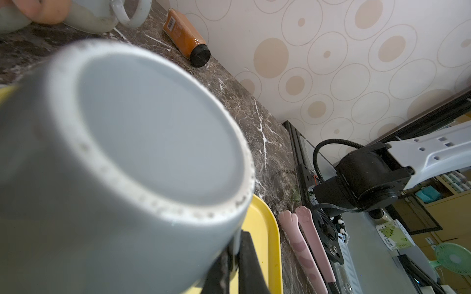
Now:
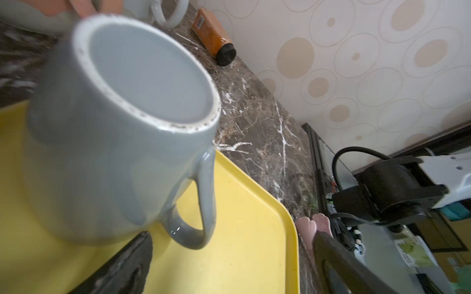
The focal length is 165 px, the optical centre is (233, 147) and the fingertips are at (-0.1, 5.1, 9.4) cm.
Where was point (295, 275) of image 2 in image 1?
[278, 269]
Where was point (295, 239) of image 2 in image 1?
[276, 234]
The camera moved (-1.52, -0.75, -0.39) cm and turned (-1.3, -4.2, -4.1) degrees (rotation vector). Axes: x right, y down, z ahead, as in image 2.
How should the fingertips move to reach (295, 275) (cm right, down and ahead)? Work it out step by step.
In image 1: (278, 269)
Lens distortion: small
Without the rotation = (278, 269) rotated by (1.3, 4.2, 4.1) degrees = (282, 269)
Disparity in x = 282 - 295 = -13 px
Pixels from centre = 282 - 233 = 49 px
Depth = (focal length * move right - pixels from centre * move ahead) / disparity = (165 * (-1.52) - 49 * (-0.39)) / (-13) = (-250.8 - (-19.11)) / (-13) = -231.69 / (-13) = 17.8 cm
Right of the camera ≈ 6.8 cm
Down from the camera ≈ 13.0 cm
Offset = (right, down, depth) - fingertips = (6.8, 13.0, 17.8) - (-0.1, 5.1, 9.4) = (6.9, 7.9, 8.4) cm
Between the fingers? no
